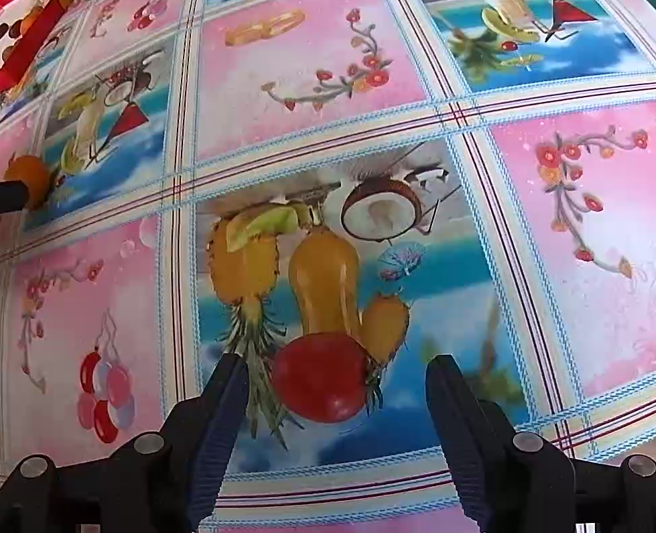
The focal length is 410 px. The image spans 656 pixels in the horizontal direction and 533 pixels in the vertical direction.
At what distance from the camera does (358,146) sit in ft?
0.603

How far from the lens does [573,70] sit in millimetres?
173

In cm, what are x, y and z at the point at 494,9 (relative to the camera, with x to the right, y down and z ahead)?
(10.0, -15.4, 19.8)

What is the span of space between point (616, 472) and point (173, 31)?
33.8cm

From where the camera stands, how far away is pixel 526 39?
0.611 feet

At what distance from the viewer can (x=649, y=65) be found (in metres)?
0.164

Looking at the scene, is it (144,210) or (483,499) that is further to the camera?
(144,210)

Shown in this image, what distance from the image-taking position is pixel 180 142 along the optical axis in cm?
21.1

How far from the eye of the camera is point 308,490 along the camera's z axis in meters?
0.136

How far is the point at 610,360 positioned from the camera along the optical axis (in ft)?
0.415

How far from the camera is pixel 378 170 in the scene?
0.177 metres

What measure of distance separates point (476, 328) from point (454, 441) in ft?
0.215

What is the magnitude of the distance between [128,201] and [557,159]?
217mm

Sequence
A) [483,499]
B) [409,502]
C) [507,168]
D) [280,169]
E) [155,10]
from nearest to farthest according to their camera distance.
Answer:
1. [483,499]
2. [409,502]
3. [507,168]
4. [280,169]
5. [155,10]

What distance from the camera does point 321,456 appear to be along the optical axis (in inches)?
5.53

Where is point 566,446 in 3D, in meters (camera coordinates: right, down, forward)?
(0.085, 0.065, 0.120)

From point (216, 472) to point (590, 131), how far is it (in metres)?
0.202

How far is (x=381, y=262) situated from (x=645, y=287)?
0.371ft

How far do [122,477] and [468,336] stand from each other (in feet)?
0.401

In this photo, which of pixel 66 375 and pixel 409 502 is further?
pixel 66 375

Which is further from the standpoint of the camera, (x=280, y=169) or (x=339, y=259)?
(x=280, y=169)

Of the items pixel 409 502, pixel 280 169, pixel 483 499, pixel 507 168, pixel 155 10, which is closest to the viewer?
pixel 483 499

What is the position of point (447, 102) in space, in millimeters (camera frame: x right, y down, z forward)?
(58, -79, 182)
